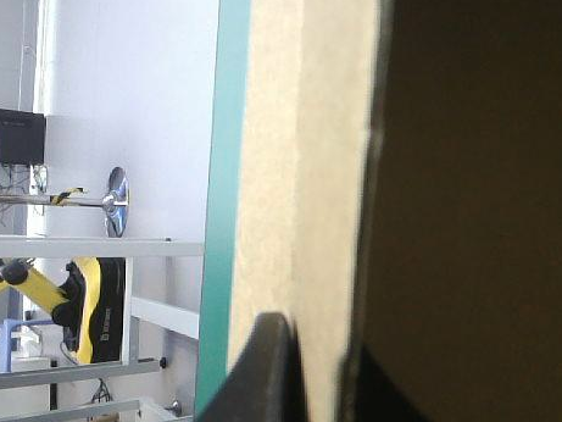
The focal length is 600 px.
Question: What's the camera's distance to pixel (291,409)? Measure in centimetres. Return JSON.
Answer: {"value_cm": 9.5}

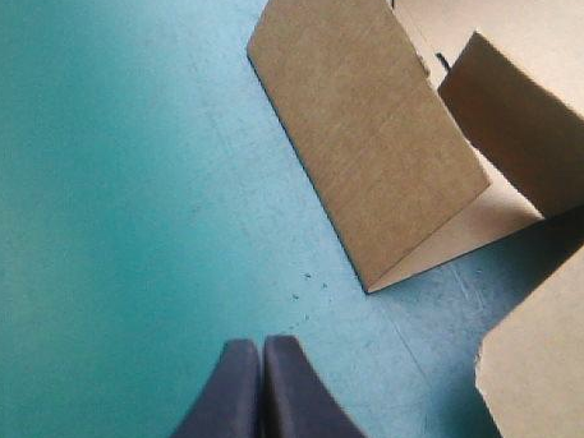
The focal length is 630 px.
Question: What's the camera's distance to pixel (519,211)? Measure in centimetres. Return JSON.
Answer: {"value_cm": 34.9}

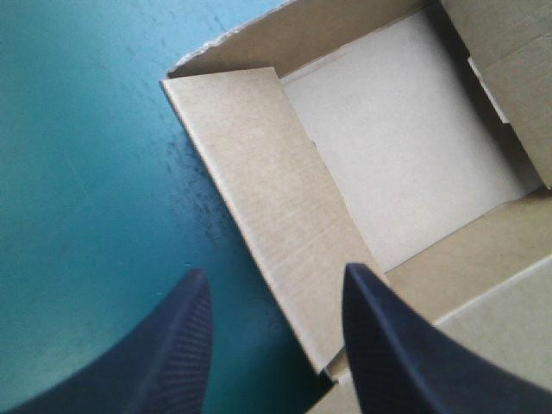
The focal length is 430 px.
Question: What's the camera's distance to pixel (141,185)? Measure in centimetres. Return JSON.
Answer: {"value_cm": 33.6}

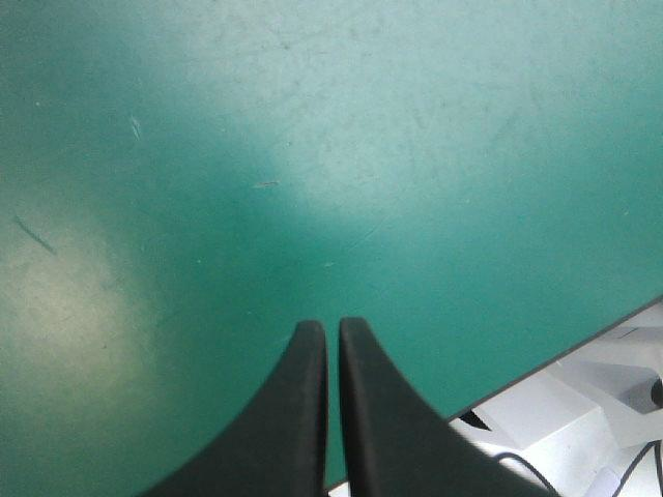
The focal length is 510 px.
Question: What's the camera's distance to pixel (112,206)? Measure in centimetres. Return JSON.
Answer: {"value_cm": 19.2}

